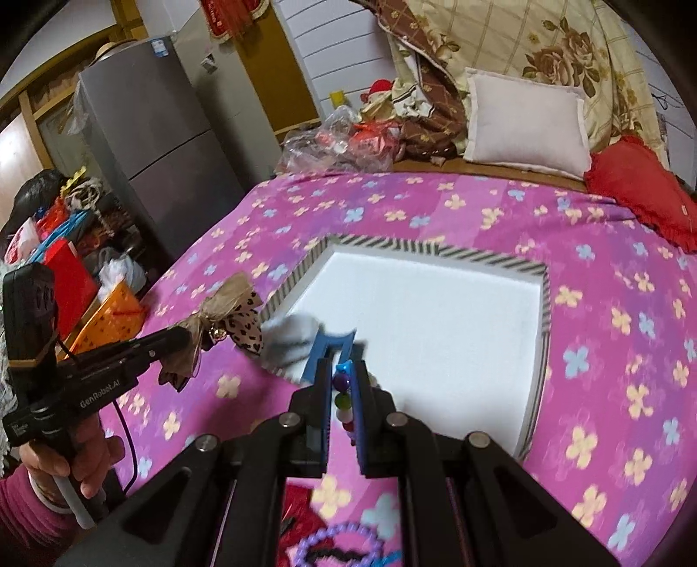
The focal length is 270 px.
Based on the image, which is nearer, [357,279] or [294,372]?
[294,372]

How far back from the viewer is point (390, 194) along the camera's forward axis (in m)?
0.540

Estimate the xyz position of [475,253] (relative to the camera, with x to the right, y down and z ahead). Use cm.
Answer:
(17.3, -5.6, 29.4)

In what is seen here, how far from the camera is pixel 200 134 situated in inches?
42.01

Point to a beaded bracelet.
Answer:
(342, 401)

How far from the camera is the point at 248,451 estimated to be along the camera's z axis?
0.192ft

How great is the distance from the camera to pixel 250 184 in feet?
5.349

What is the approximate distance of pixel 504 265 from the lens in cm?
27.9

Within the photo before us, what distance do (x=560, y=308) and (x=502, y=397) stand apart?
5.57 inches

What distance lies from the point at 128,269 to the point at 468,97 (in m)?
1.513

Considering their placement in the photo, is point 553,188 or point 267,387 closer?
point 267,387

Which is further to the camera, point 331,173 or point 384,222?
point 331,173

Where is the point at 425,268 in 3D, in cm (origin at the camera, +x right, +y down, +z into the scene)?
(12.1, -4.0, 34.6)

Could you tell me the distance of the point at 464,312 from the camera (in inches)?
11.11

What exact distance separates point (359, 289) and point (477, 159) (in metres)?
0.600

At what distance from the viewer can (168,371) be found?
0.618ft

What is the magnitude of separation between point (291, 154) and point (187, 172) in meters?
0.702

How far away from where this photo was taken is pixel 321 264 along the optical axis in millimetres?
415
